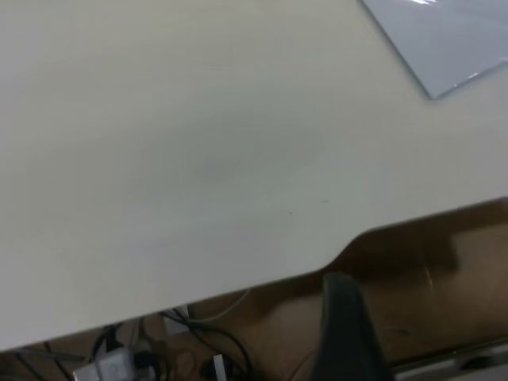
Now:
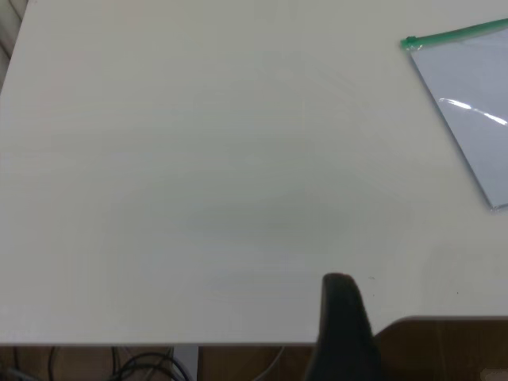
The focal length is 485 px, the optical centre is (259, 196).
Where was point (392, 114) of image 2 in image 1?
[315, 20]
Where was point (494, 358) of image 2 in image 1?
[460, 222]
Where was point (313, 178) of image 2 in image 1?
[248, 112]
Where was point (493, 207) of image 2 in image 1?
[433, 98]
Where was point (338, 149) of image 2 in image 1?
[267, 73]
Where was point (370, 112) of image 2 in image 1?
[291, 23]
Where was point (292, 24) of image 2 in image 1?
out of view
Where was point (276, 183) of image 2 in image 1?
[210, 126]
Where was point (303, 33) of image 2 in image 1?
out of view
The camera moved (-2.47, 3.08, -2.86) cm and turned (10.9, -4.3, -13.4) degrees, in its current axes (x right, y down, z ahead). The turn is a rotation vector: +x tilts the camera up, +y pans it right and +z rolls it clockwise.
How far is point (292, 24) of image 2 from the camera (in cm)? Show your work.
In image 1: out of view, so can't triangulate
Depth ≈ 61.9 cm
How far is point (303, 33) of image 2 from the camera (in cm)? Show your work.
In image 1: out of view, so can't triangulate
Depth ≈ 61.2 cm
